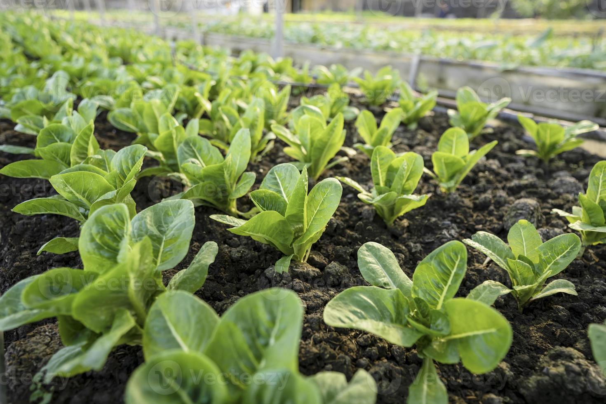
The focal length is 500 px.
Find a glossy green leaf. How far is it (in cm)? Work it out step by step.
Location: (373, 313)
Endpoints: (328, 301), (421, 334)
Span in pixels = √((421 - 328)² + (334 - 301)²) = 99 px
Physical span ≈ 9.5 cm
Depth = focal length · physical span / span in pixels = 500 · 9.5 / 99 = 48.0 cm
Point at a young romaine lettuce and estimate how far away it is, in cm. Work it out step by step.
Location: (87, 191)
Endpoints: (38, 250), (145, 151)
Span in pixels = √((145 - 38)² + (250 - 151)²) = 146 px
Physical span ≈ 16.9 cm
Depth = focal length · physical span / span in pixels = 500 · 16.9 / 146 = 57.9 cm
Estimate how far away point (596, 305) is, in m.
0.60
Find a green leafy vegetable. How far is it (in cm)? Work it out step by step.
Location: (287, 212)
Endpoints: (234, 233), (339, 183)
Span in pixels = √((339 - 234)² + (233 - 183)²) = 116 px
Physical span ≈ 13.3 cm
Depth = focal length · physical span / span in pixels = 500 · 13.3 / 116 = 57.3 cm
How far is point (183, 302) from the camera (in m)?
0.42
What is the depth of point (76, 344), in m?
0.45
